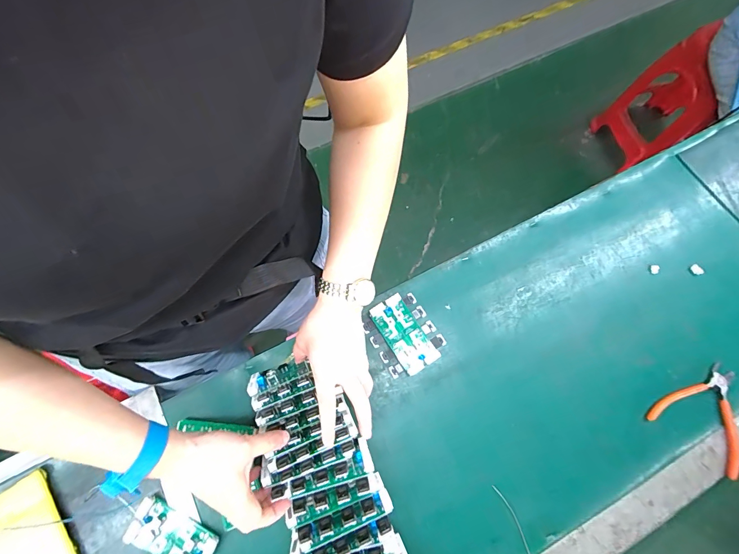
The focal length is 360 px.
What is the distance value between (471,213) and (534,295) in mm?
953

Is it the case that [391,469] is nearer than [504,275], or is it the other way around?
[391,469]

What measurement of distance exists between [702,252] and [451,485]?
546 mm

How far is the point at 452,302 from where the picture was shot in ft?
1.797

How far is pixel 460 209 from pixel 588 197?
2.833 ft

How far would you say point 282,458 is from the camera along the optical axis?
0.411m

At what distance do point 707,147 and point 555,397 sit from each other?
1.910ft

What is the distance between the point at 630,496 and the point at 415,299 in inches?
15.07

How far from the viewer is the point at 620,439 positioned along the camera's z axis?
1.596 ft

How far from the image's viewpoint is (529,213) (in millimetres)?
1407

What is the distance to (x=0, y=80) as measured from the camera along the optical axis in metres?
0.115

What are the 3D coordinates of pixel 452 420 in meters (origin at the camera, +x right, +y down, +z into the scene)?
(0.116, 0.200, 0.497)

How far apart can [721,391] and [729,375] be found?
34mm

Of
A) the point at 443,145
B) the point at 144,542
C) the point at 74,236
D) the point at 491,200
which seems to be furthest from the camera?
the point at 443,145

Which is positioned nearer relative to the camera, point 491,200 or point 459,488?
point 459,488

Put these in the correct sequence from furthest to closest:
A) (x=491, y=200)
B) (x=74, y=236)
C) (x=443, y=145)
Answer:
(x=443, y=145) → (x=491, y=200) → (x=74, y=236)

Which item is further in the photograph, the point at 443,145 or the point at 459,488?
the point at 443,145

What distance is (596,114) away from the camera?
1720 mm

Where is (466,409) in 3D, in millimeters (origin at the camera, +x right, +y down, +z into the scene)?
(135, 186, 500)

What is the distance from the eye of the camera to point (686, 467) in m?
0.486

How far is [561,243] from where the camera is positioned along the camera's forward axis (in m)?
0.594

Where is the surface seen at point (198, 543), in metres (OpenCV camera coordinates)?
(-0.208, 0.324, 0.429)

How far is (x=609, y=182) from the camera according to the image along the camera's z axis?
62.6 centimetres
